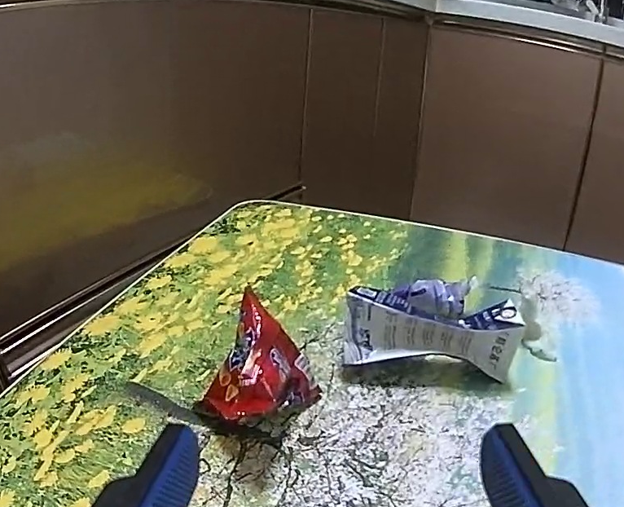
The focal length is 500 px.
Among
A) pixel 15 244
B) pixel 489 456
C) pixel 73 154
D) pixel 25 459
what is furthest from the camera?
pixel 73 154

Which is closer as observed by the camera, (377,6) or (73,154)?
(73,154)

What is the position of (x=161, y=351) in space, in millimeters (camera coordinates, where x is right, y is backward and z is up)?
(-118, -374, -75)

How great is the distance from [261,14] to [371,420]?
0.547 m

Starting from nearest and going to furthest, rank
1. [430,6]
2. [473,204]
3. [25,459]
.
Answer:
[25,459]
[430,6]
[473,204]

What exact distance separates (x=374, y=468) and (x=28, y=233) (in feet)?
1.206

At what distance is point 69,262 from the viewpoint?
47.1 centimetres

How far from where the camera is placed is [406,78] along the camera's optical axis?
113.4 cm

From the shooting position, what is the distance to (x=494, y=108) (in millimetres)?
1187

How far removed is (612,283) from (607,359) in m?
0.164

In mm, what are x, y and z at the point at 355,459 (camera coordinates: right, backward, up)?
(25, -282, -123)

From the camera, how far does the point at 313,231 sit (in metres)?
0.589

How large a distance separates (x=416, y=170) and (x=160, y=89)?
0.962 meters

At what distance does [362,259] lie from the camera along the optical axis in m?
0.524

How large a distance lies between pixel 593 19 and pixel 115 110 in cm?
149.3

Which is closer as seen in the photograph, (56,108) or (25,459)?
(25,459)

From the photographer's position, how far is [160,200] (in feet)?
1.872

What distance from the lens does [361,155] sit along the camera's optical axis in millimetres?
1029

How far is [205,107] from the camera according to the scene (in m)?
0.592

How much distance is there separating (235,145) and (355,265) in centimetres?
26.8

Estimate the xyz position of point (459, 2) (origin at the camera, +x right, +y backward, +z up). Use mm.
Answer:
(363, -1122, 648)

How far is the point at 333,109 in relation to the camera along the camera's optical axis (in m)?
0.877
